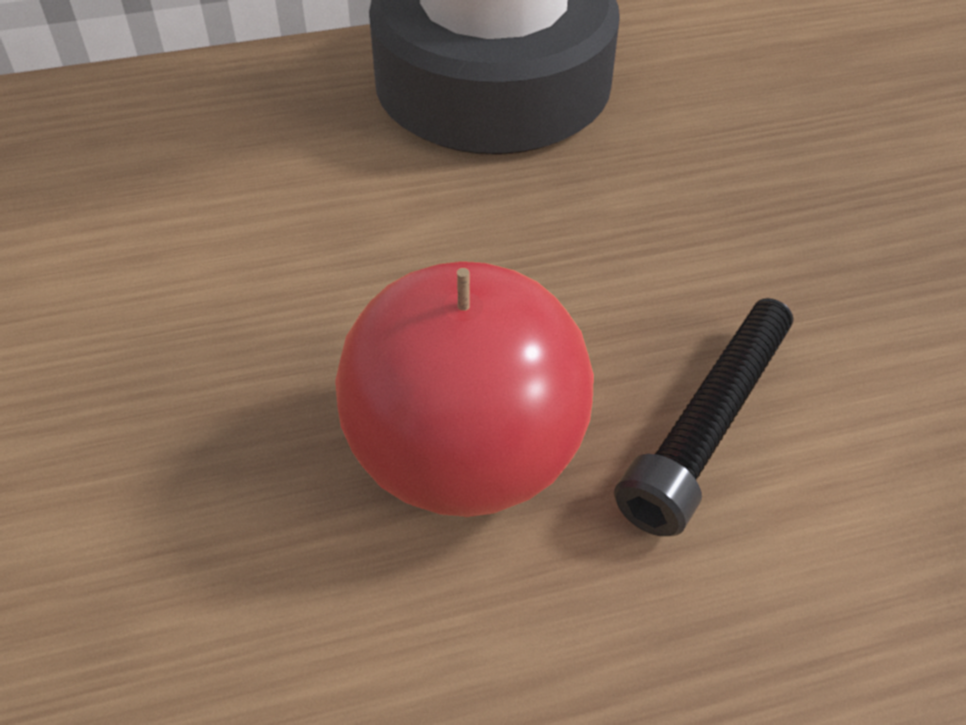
Query: Find the distance between the bolt located at (682, 457) and the camera. Use inches.
Result: 9.3 inches
Query: How far into the scene is the spot at pixel (805, 228), counting from the camera in inches?
Result: 12.2 inches
Query: Which is farther out, the spot at pixel (733, 389) or the spot at pixel (11, 111)?
Result: The spot at pixel (11, 111)
Query: i need the depth for the spot at pixel (921, 505)
Use inches.
Result: 9.6 inches
Query: what depth is the spot at pixel (844, 202) at
Use inches.
Result: 12.5 inches
